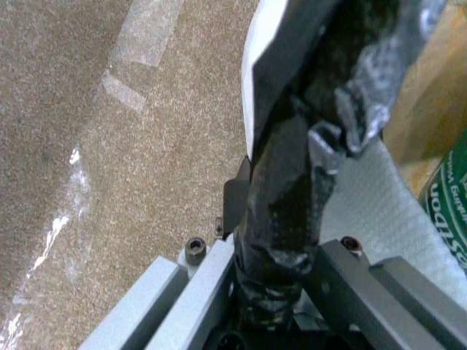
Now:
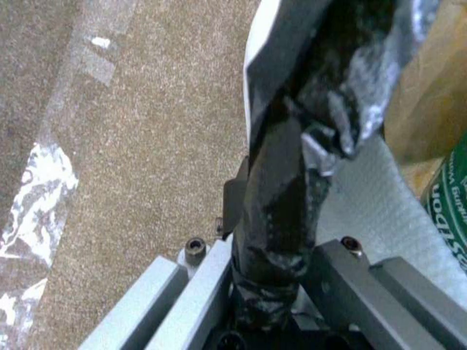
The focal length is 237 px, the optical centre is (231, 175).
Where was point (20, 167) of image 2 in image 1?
[52, 191]
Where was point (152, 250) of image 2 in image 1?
hidden
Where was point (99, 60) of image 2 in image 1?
[131, 91]
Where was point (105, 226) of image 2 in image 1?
[128, 252]
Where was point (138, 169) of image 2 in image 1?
[162, 198]
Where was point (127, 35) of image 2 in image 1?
[158, 68]
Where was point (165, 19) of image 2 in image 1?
[194, 55]
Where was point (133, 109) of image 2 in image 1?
[160, 140]
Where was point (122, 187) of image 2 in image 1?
[147, 215]
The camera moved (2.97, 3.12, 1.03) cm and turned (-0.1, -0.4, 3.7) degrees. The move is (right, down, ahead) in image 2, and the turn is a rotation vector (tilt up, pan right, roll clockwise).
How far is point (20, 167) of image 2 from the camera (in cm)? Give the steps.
In image 1: (52, 191)
Lens distortion: small
Corrected for the turn = (52, 191) rotated by (0.1, 0.4, -3.7) degrees = (56, 202)
Parallax in x = 56 - 20 = 36 px
Pixels from centre = 56 - 231 = -175 px
Depth = (focal length × move right - pixels from centre × move ahead) / parallax = (237 × 2.97 - (-175) × 1.03) / 36 = (703.89 - (-180.25)) / 36 = 884.14 / 36 = 24.6 cm
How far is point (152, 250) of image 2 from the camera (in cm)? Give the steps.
In image 1: hidden, so can't triangulate
Depth ≈ 28.3 cm
